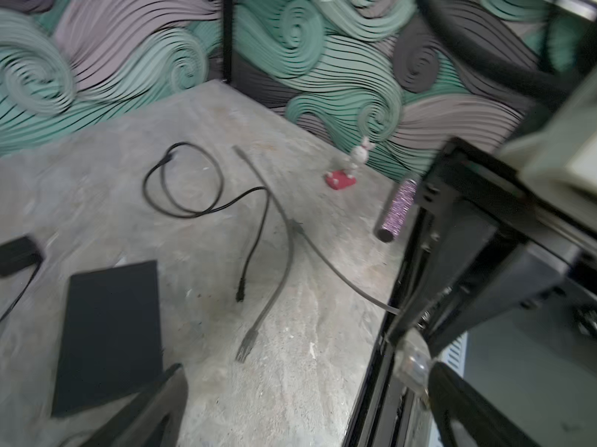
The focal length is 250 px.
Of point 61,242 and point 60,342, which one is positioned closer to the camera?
point 60,342

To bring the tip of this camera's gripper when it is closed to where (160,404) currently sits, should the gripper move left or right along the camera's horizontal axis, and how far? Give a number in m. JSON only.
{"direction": "left", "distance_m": 0.044}

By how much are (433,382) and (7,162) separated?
2.273 feet

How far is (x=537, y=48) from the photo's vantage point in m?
0.478

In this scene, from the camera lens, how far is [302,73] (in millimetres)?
733

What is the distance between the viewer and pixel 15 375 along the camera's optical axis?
29.0 cm

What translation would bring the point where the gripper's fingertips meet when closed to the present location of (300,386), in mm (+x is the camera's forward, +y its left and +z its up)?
(248, -1, -158)

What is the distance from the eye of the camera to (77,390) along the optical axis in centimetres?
27.4

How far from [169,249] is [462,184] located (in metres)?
0.427

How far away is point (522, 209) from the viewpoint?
0.378 ft

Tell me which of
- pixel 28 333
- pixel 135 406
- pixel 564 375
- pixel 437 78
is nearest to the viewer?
pixel 135 406

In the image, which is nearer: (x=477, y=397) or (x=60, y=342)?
(x=477, y=397)

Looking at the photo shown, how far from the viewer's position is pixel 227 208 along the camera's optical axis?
50.3cm

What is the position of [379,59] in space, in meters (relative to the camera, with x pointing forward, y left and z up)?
(0.620, -0.200, 0.376)

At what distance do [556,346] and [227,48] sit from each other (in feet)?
3.516

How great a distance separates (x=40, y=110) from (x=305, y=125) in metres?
0.613

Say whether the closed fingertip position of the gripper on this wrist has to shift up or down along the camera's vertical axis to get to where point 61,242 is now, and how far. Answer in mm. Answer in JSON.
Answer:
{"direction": "up", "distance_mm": 25}

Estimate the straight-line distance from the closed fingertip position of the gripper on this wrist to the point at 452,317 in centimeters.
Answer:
8.2

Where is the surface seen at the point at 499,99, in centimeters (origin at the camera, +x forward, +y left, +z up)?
(54.5, -44.1, 25.3)

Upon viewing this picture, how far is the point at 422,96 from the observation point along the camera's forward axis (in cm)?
61.5

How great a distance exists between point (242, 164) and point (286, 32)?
383 millimetres

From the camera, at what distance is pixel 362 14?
59.0 centimetres

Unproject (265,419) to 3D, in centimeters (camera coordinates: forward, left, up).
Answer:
(31.1, 4.1, -23.1)

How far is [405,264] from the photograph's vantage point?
0.514m

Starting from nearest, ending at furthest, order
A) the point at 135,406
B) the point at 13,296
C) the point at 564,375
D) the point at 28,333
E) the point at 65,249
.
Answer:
the point at 135,406 → the point at 28,333 → the point at 13,296 → the point at 65,249 → the point at 564,375

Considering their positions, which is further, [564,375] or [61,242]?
[564,375]

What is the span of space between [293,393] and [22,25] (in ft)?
2.281
